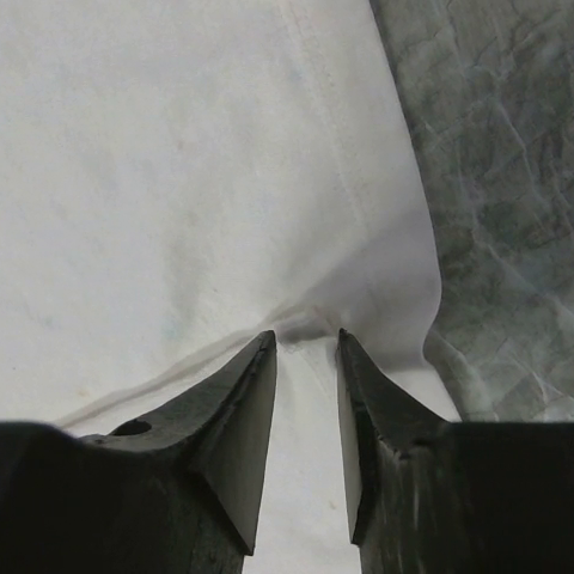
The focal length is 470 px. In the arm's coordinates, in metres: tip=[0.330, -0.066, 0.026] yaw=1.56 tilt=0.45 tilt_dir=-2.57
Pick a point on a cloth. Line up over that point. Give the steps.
Cloth: pixel (170, 179)
Going straight down, the gripper lands at: (315, 322)
Error right in the picture ≈ -0.047 m
Error up in the picture ≈ 0.047 m
Picture right, in the arm's axes = (cos(yaw), sin(yaw)) = (cos(1.56), sin(1.56)) = (0.011, 1.000)
Picture up, in the arm's axes = (-sin(yaw), cos(yaw)) = (-1.000, 0.011)
Move = error right × picture right + error up × picture up = -0.047 × (0.011, 1.000) + 0.047 × (-1.000, 0.011) = (-0.048, -0.046) m
Target = tip + move = (0.330, -0.066) + (-0.048, -0.046) = (0.282, -0.112) m
Distance to move = √((-0.048)² + (-0.046)²) = 0.066 m
Lined up already (within 0.02 m)? 0.066 ≥ 0.02, so no
